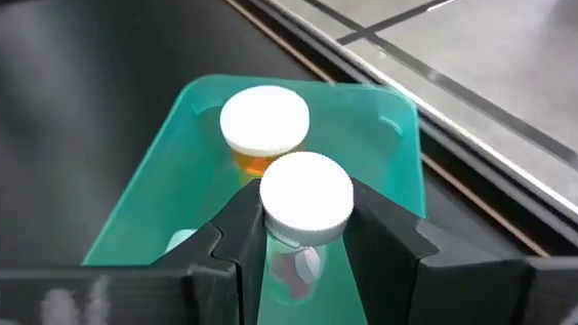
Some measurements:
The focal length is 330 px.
Query: Planning a pinch grasp on the white cap at column 263, row 124: how wide is it?
Result: The white cap at column 263, row 124 has a width of 4.5 cm.
Query: Nearer to camera: the white-capped medicine bottle at column 304, row 197, or the white cap at column 263, row 124?
Result: Between the white-capped medicine bottle at column 304, row 197 and the white cap at column 263, row 124, the one closer to the camera is the white-capped medicine bottle.
Query: How distant is the teal bin at column 394, row 124 from the white cap at column 263, row 124?
Result: Between the white cap at column 263, row 124 and the teal bin at column 394, row 124, the distance is 7.0 cm.
Query: please estimate depth for the teal bin at column 394, row 124
Result: The depth of the teal bin at column 394, row 124 is 18.0 cm.
